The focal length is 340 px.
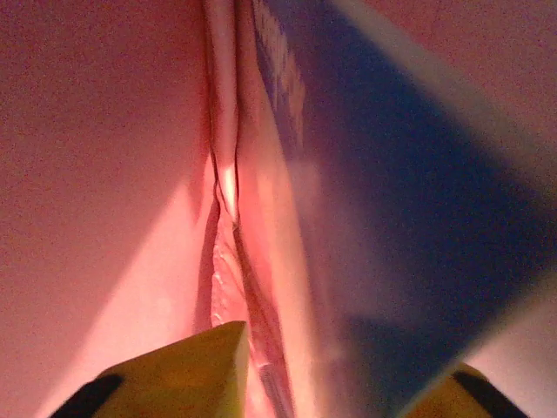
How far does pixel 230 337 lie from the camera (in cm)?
7.9

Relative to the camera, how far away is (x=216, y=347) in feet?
0.24

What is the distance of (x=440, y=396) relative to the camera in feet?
0.19

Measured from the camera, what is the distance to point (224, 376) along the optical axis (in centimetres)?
6.3

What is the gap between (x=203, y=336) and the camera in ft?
0.26

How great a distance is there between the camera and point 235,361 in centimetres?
7.1

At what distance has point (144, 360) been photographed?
69 mm

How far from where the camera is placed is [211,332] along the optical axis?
0.08 m
